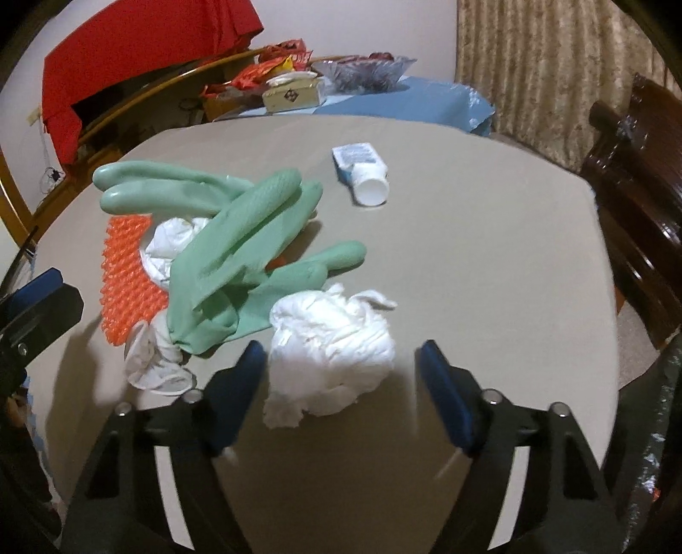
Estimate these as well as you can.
- closest to cam between the white tube @ (x=362, y=172) and the crumpled white tissue @ (x=333, y=341)?
- Closer: the crumpled white tissue
- What's the range from the camera to point (x=253, y=493)?
- 8.6 cm.
- Need depth of the blue-clothed side table @ (x=405, y=102) from the camera.
- 43.5 cm or so.
- What depth does the camera see point (x=380, y=310) at?
- The depth is 14.4 cm.
- closer to camera: point (x=183, y=82) or point (x=242, y=188)?
- Point (x=242, y=188) sits closer.
- From this vantage point, how far off is point (x=306, y=408)?
- 10.0 cm.
- So how far away from us is point (x=207, y=232) in this picture?
- Point (x=207, y=232) sits about 12.2 cm away.
- Can you tell how far point (x=345, y=461) is from the camera?
- It's roughly 9.6 cm from the lens.
